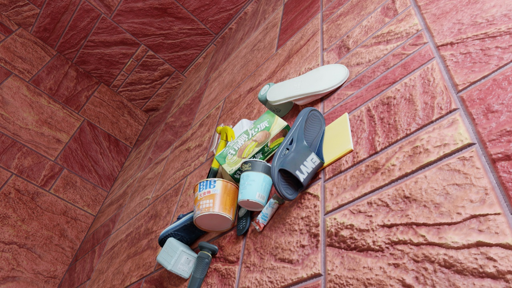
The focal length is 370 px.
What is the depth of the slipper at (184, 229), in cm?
124.7
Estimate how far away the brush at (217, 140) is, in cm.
151.8
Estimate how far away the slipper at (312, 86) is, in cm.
115.7
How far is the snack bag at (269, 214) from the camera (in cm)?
97.7
